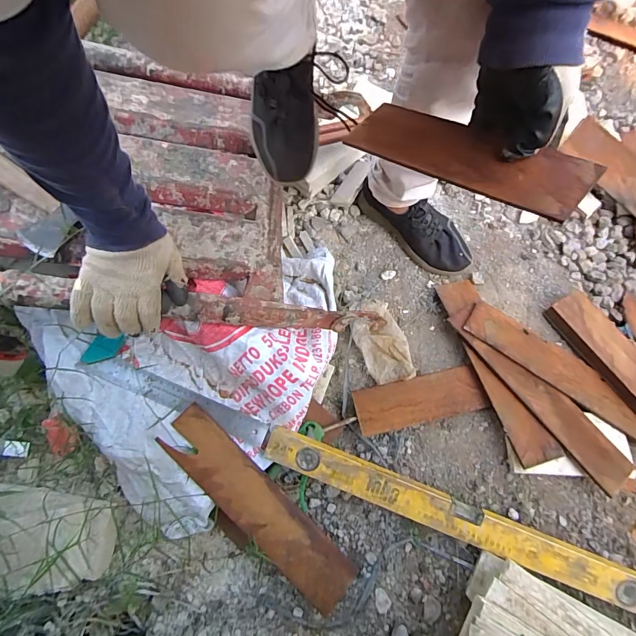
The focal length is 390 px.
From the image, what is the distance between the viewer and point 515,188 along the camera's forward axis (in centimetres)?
36.3

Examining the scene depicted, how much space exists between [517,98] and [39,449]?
0.866 m

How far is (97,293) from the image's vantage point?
497 mm

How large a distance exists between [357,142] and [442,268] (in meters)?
0.389

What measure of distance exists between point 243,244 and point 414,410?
391 millimetres

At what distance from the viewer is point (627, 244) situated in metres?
0.797

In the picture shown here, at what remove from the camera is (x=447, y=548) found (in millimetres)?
601

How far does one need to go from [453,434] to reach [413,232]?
376 mm

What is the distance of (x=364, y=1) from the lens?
1.038 metres

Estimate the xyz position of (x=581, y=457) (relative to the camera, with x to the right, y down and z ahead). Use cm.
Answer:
(41.4, 21.9, 61.9)

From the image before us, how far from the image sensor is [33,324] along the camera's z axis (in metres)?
0.637

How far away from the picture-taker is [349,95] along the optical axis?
764 millimetres

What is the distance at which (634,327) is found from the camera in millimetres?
725

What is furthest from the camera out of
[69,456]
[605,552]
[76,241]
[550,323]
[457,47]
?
[550,323]

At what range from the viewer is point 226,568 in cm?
61.8

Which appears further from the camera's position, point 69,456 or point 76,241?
point 69,456

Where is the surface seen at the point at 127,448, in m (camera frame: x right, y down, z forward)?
(-0.288, 0.197, 0.595)

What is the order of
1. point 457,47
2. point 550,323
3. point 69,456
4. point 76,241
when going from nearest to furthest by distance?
1. point 457,47
2. point 76,241
3. point 69,456
4. point 550,323

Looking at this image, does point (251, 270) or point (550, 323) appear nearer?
point (251, 270)

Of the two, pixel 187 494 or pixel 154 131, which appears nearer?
pixel 187 494

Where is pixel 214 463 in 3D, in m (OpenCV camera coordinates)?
(-0.156, 0.217, 0.590)

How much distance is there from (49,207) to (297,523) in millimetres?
568

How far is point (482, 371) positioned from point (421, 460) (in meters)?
0.183
